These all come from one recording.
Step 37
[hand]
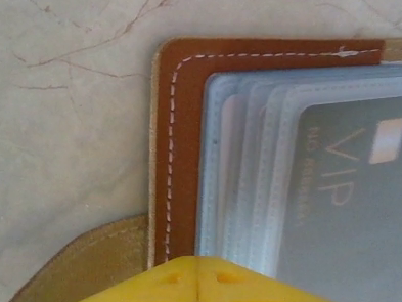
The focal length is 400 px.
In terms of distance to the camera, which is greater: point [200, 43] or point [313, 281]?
My answer is point [313, 281].
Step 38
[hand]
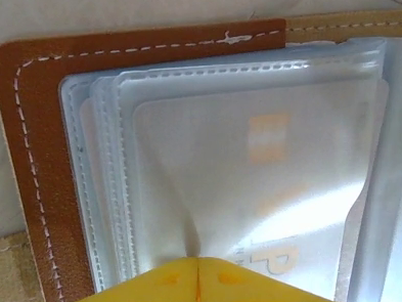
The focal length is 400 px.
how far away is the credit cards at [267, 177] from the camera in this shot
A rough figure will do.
Roughly 3 in.
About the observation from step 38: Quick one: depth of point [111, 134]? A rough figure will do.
It's roughly 3 in from the lens.
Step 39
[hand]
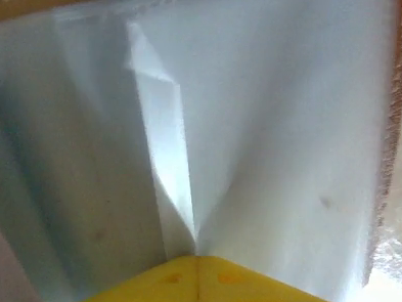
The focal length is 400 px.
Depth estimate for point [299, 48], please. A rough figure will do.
It's 3 in away.
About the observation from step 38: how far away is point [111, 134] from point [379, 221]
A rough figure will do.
They're about 3 in apart.
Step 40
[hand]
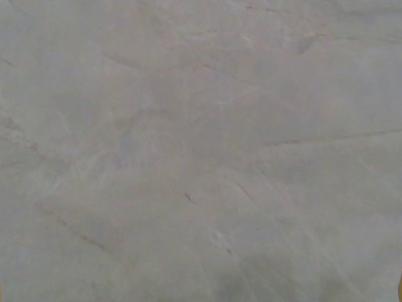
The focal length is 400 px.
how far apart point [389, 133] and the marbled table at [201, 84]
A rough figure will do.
Approximately 3 in.
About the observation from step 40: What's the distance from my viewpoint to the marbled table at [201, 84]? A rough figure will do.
I'd say 7 in.
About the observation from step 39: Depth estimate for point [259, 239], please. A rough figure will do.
Approximately 4 in.
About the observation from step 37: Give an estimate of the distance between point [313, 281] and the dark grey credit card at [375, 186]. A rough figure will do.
They're about 1 in apart.
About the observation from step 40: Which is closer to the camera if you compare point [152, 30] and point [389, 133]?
Point [389, 133], it seems.
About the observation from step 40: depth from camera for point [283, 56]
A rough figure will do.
About 7 in from the camera.
